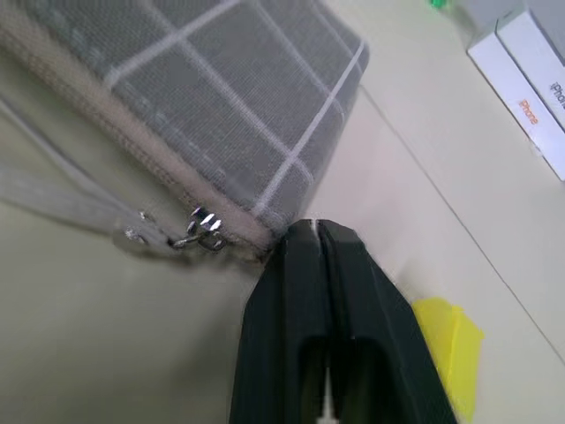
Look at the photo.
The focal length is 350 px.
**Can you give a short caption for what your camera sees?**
A black gripper reaches the corner of a grey checked fabric item on a pale tabletop, with white iPhone boxes nearby.

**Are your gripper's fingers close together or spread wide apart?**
Close together

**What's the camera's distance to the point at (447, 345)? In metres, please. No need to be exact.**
0.11 m

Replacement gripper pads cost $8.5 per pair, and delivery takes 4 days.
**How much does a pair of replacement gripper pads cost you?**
A pair of replacement gripper pads costs $8.5.

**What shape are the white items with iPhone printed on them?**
Rectangular boxes

